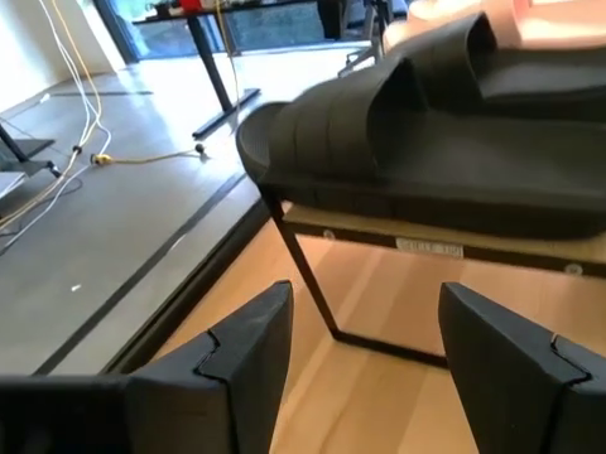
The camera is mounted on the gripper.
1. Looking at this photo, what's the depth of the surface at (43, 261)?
87.2 inches
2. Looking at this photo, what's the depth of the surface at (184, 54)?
172.4 inches
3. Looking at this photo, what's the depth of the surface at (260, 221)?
19.7 inches
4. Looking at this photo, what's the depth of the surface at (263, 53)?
150.9 inches
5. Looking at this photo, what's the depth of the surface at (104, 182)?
108.9 inches
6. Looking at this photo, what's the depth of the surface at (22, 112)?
169.7 inches
